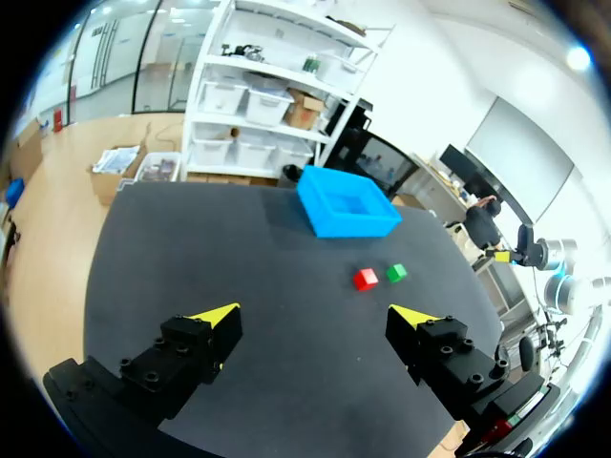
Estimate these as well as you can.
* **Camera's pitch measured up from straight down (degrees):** 49
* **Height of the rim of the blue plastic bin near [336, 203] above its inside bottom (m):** 0.07
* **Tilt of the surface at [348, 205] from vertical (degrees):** 88
